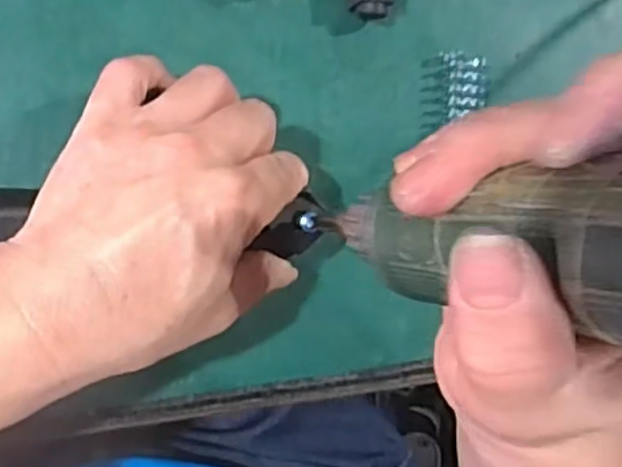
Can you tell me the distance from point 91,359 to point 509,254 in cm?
14.5

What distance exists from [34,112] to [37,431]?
0.141m

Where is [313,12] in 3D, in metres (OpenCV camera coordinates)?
(0.000, -0.104, 0.354)

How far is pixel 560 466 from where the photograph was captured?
24.4 cm

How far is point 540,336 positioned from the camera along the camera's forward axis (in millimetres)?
164

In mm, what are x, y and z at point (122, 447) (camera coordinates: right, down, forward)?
(-115, 129, 446)

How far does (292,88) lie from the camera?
1.152ft

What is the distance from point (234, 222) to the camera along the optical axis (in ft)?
0.836

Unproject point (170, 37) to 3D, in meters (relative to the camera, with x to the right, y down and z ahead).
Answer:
(-0.065, -0.090, 0.335)

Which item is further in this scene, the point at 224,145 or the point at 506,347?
the point at 224,145

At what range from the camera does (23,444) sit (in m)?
0.439

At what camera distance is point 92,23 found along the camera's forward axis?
325 mm

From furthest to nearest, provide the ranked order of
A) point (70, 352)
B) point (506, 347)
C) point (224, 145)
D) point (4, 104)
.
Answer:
point (4, 104), point (224, 145), point (70, 352), point (506, 347)

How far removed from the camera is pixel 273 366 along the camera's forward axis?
13.86 inches

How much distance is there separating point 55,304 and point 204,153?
72 millimetres

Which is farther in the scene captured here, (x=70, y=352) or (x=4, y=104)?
(x=4, y=104)

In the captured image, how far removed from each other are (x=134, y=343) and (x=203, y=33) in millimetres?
158

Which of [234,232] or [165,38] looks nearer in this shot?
[234,232]

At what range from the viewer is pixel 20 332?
233 millimetres

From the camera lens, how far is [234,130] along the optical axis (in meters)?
0.277

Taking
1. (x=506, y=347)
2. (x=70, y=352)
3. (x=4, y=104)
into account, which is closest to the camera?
(x=506, y=347)

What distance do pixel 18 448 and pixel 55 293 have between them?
244 mm

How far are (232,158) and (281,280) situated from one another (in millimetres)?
66
